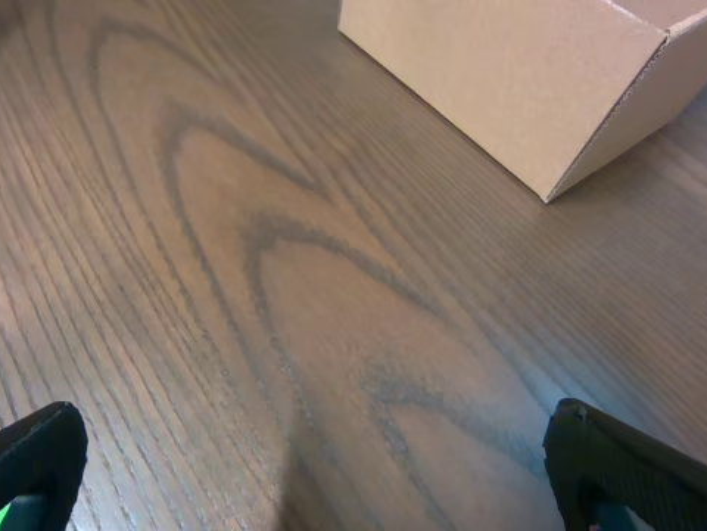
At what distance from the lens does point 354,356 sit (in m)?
0.210

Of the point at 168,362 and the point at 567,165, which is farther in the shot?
the point at 567,165

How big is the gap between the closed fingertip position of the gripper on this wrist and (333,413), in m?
0.104

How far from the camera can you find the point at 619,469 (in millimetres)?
77

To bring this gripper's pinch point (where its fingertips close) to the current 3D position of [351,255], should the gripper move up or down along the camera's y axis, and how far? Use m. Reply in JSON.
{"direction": "up", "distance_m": 0.039}

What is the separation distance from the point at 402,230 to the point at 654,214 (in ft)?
0.481

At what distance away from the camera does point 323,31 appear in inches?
13.39

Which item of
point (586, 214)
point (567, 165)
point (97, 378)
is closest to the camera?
point (97, 378)

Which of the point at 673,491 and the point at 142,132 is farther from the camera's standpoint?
the point at 142,132

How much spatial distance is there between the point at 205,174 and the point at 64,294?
9.4 cm

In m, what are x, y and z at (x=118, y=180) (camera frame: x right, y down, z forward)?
(-0.125, -0.045, 0.244)

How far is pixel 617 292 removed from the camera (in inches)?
9.79

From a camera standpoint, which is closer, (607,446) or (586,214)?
(607,446)

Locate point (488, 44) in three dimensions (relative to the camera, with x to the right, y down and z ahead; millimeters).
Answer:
(69, -114, 253)

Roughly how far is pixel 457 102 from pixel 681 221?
5.55 inches

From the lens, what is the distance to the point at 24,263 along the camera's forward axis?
0.210m

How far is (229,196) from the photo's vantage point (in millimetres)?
248

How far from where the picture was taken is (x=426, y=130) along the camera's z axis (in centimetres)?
29.6

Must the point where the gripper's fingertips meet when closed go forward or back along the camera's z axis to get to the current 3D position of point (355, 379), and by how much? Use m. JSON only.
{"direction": "forward", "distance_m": 0.110}

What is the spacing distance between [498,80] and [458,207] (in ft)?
0.227

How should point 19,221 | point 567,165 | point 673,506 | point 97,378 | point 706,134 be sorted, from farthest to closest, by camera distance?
1. point 706,134
2. point 567,165
3. point 19,221
4. point 97,378
5. point 673,506

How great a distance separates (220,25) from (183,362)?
250 mm

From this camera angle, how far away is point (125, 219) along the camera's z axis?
0.759 feet

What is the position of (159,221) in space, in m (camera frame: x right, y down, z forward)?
(-0.098, -0.022, 0.234)

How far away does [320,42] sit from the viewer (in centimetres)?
33.3

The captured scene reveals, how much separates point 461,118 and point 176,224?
17.8cm

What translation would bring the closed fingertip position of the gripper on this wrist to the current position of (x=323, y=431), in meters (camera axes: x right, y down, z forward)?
(-0.003, 0.032, 0.096)
